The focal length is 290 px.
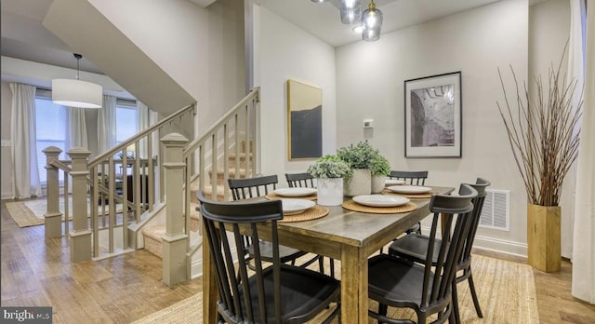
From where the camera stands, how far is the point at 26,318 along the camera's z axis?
1.54 meters

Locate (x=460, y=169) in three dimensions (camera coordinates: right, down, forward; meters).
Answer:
(1.79, 0.09, 3.16)

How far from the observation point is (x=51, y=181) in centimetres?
341

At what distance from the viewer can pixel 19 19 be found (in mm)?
2854

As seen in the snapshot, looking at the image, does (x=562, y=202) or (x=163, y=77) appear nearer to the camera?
(x=562, y=202)

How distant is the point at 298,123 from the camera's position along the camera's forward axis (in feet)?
11.5

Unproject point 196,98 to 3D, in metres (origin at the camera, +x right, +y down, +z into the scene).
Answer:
(-1.27, -0.80, 3.63)

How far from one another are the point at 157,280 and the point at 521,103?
3.68 m

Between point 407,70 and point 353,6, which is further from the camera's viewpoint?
point 407,70

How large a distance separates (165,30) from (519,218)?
13.9 feet

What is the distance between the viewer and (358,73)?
154 inches

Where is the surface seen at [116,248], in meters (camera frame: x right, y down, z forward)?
(-1.97, 0.94, 3.14)

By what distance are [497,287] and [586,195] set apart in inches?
34.8

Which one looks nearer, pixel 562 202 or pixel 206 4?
pixel 562 202

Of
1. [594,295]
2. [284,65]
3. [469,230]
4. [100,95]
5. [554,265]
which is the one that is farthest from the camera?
[100,95]

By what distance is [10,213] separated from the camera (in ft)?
15.6

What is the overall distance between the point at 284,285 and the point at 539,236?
2.44m

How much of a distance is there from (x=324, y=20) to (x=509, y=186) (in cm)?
264

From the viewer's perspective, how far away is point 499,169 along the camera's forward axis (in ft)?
9.64

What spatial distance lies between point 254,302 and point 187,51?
3235mm

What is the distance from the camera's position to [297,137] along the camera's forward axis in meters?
3.47

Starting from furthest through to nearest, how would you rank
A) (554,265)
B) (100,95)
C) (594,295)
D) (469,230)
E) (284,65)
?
(100,95) → (284,65) → (554,265) → (594,295) → (469,230)

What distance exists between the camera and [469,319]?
1797 millimetres
